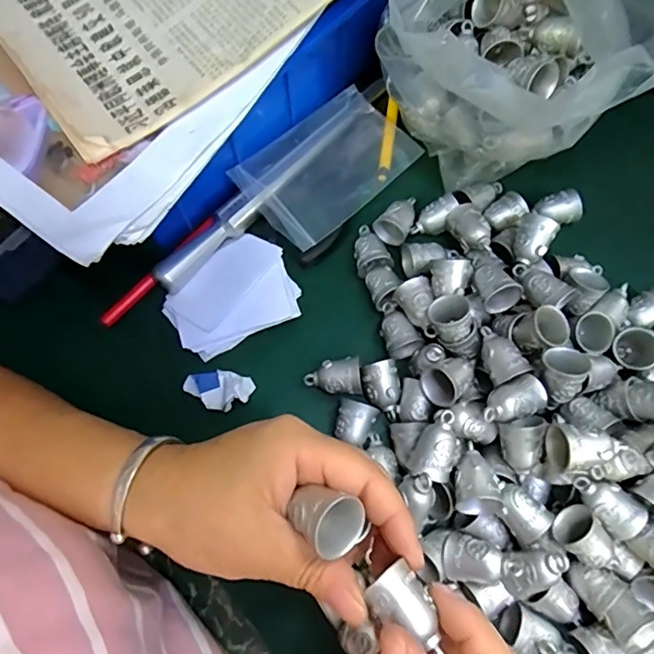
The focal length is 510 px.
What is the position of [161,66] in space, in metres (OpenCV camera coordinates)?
(-0.100, -0.157, 0.306)

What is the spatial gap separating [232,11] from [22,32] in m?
0.134

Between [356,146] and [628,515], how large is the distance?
292mm

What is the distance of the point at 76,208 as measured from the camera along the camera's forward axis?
0.276 meters

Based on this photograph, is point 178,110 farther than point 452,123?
No

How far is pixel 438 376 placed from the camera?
0.980 feet

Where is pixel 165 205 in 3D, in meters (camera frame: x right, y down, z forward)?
(-0.089, -0.067, 0.281)

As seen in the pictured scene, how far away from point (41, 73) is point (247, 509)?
279mm

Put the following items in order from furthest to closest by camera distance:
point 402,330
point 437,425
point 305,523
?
point 402,330 > point 437,425 > point 305,523

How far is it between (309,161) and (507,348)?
0.646ft

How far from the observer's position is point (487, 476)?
0.272m

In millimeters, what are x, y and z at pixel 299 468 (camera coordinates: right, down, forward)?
(-11, 59, 211)

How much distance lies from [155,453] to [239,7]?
261 millimetres

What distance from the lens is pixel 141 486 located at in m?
0.214

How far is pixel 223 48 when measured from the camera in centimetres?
30.2

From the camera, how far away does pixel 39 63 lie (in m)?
0.304

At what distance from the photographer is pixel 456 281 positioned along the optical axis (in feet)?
1.033

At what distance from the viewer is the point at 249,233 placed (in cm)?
36.7

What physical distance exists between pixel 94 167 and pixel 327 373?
7.12 inches

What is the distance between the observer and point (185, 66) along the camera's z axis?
301 millimetres

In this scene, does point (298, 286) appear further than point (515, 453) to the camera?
Yes

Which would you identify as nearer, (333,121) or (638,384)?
(638,384)

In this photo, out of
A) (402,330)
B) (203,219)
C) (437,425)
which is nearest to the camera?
(437,425)
